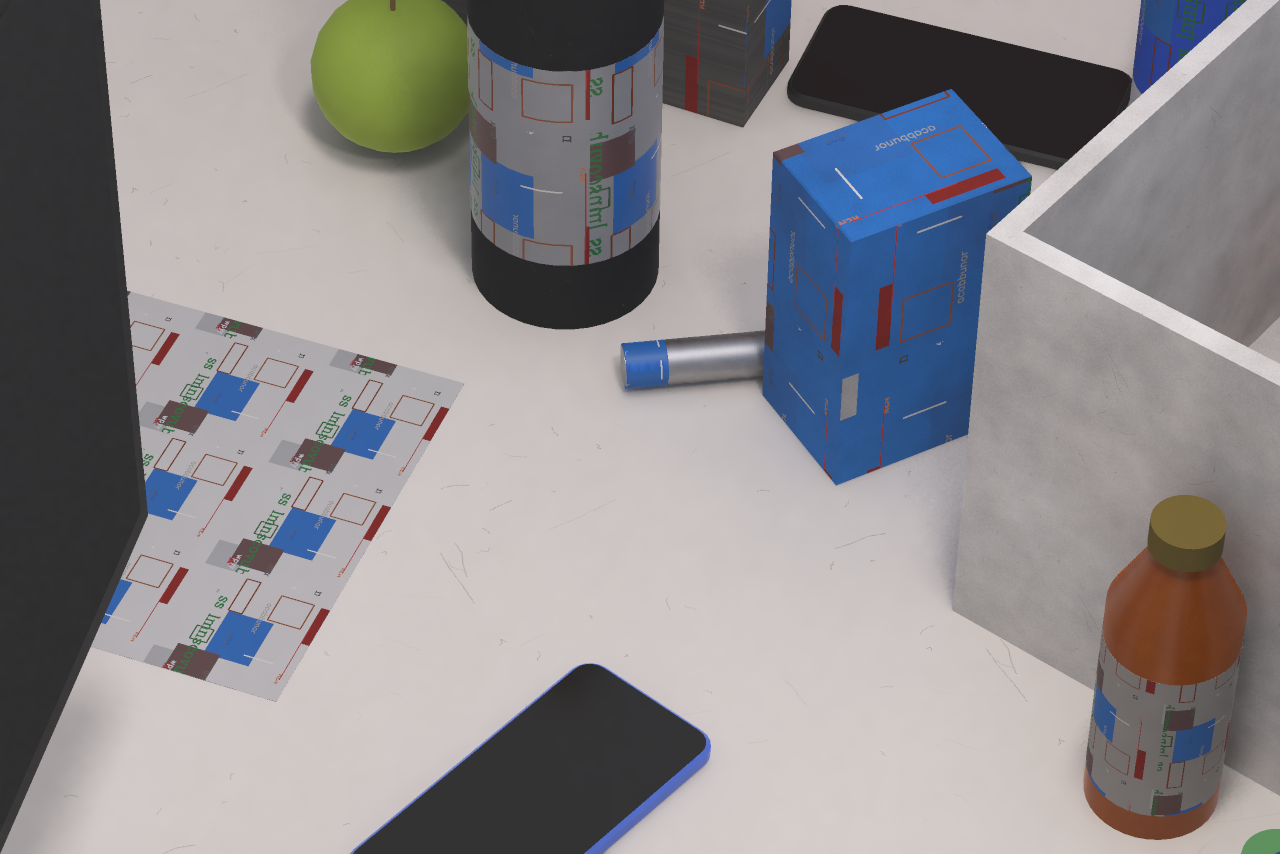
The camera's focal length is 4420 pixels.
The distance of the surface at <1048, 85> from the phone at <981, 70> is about 0.03 meters.
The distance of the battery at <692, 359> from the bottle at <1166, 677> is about 0.33 meters.
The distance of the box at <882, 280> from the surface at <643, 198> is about 0.16 meters.
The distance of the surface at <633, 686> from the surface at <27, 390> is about 0.38 meters.
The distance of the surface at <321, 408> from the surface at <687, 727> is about 0.26 meters.
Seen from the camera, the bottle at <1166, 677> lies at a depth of 1.76 meters.
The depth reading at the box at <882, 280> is 1.90 meters.
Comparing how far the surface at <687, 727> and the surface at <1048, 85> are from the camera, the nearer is the surface at <687, 727>.
